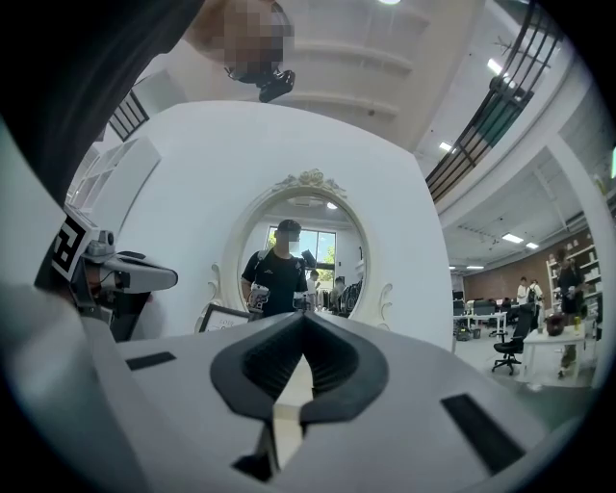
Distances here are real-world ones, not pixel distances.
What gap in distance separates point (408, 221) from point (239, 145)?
1.003 metres

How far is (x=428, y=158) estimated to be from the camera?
3.062 metres

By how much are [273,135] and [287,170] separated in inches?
14.32

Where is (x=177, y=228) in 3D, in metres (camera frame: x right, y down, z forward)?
(-0.601, -0.069, 0.543)

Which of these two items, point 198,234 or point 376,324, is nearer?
point 376,324

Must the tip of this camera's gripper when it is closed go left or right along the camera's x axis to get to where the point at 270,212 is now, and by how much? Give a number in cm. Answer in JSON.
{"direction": "left", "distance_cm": 14.1}

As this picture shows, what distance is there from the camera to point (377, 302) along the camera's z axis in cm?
42.0

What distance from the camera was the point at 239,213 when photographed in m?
0.570

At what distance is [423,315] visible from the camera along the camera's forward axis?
42.3 centimetres

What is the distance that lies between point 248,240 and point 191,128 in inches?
52.97

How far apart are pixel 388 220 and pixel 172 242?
3.122ft

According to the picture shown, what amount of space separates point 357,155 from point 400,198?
1.106 feet

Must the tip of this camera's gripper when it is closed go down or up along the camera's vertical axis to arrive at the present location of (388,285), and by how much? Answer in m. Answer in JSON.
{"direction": "down", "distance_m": 0.086}

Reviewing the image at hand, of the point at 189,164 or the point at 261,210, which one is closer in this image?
the point at 261,210

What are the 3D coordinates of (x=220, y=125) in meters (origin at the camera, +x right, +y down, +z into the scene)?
(-0.674, -0.922, 0.852)

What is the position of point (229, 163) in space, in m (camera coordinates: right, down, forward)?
(-0.421, -0.437, 0.677)

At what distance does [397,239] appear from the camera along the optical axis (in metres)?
0.526

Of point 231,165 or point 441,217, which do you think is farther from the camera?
point 441,217

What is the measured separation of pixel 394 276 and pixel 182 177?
3.815ft

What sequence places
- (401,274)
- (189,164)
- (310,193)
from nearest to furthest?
(401,274) → (310,193) → (189,164)

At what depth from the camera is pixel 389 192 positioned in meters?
0.619

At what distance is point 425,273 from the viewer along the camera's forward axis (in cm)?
48.4

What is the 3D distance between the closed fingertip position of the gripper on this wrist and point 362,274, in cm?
42.7

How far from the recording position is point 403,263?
490mm

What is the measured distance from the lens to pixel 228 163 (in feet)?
2.222

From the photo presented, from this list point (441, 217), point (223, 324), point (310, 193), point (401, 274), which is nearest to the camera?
point (223, 324)

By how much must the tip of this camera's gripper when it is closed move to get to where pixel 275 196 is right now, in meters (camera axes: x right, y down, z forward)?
(-0.119, -0.240, 0.455)
